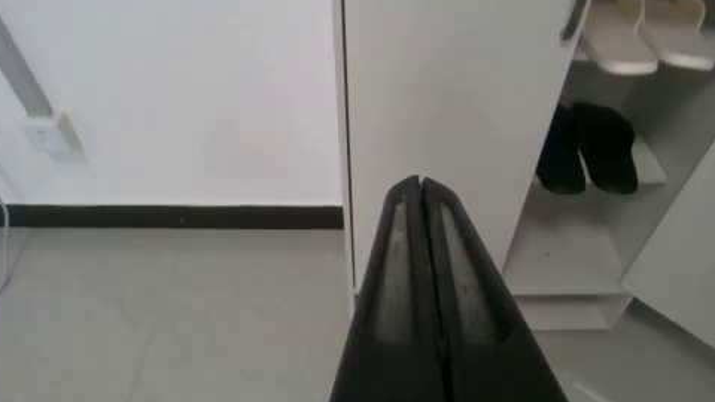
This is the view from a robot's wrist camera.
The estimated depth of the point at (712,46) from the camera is 21.7 in.
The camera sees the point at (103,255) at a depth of 41.2 in.
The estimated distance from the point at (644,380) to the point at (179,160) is 37.4 in.
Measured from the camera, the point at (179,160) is 37.8 in away.
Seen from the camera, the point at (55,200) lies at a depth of 41.1 in.
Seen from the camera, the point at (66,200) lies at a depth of 41.1 in.
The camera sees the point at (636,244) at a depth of 31.0 in.
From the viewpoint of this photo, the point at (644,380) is 33.3 in away.
